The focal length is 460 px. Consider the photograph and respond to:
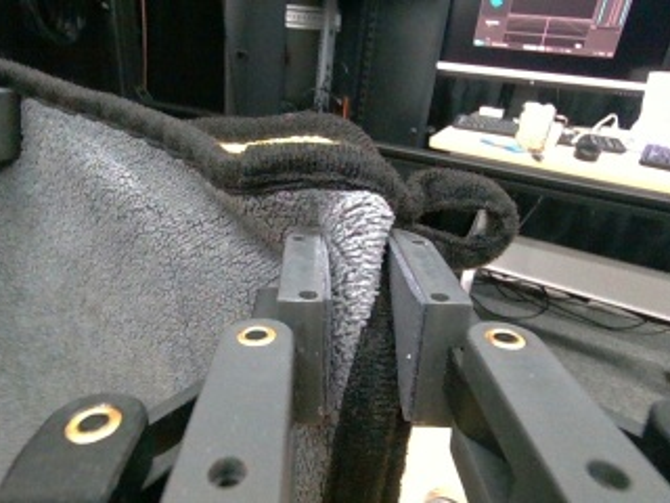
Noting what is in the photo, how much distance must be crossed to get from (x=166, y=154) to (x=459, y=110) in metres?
1.88

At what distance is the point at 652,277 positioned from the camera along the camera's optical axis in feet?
4.52

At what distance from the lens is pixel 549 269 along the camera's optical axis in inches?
59.20

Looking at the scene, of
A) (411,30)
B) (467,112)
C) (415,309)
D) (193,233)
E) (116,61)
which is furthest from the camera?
(467,112)

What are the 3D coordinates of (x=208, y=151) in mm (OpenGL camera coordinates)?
(-34, 27, -122)

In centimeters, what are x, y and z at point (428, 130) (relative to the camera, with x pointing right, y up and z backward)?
(29.3, 38.0, -144.9)

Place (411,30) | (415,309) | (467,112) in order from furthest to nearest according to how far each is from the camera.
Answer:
(467,112)
(411,30)
(415,309)

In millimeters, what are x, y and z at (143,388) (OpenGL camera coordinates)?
(-54, -38, -125)

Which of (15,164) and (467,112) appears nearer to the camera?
(15,164)

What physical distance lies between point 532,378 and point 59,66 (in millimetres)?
1484

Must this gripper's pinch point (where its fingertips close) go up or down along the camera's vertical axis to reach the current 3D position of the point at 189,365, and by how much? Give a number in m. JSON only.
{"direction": "down", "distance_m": 0.021}

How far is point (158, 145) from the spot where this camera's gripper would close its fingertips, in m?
0.07

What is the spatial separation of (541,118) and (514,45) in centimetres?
38.2

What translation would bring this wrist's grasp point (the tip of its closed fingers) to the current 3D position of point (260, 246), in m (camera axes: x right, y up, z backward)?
(-0.023, 0.010, -0.001)

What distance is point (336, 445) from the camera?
3.48 inches

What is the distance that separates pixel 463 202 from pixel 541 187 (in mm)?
913

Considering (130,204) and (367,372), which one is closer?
(367,372)

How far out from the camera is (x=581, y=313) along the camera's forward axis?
182.2 centimetres

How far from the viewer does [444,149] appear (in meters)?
1.11

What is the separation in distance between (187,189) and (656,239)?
6.340 feet

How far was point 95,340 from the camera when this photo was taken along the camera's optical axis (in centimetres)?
13.7

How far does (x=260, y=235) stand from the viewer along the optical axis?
0.12 m

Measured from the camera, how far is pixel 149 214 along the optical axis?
0.12 m

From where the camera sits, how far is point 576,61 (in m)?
1.28

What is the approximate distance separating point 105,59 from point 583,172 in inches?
50.71

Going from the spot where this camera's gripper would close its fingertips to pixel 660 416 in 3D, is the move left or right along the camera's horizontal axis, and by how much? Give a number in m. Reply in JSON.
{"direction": "right", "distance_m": 0.037}

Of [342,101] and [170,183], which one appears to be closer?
[170,183]
